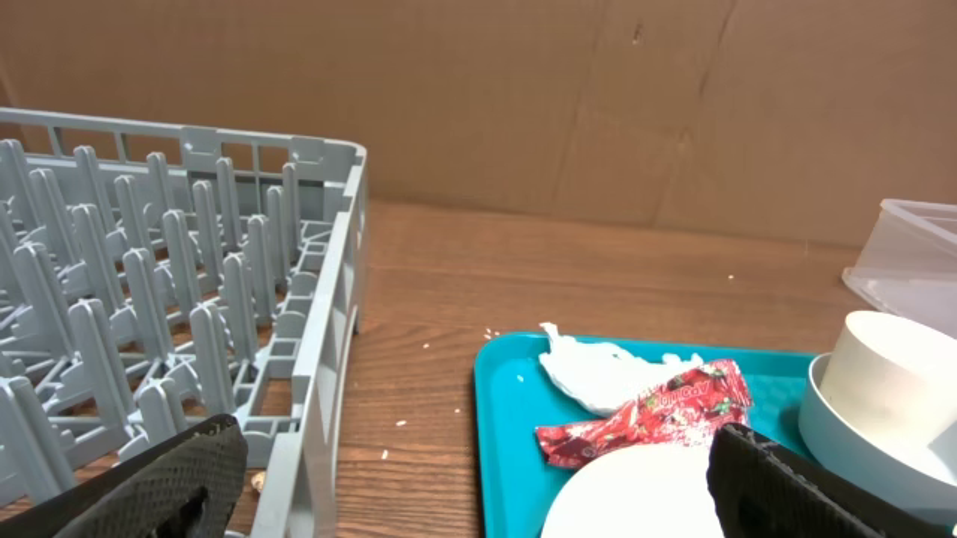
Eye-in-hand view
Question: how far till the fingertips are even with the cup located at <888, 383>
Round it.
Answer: 6 in.

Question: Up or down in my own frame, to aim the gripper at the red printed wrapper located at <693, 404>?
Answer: Down.

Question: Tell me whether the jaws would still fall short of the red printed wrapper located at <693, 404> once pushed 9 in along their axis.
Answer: No.

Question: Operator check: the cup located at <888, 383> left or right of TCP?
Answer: Right.

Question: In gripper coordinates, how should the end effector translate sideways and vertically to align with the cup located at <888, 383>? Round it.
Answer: Right: 10 in and down: 5 in.

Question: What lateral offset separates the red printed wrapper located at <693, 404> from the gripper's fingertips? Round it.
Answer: Right: 5 in.

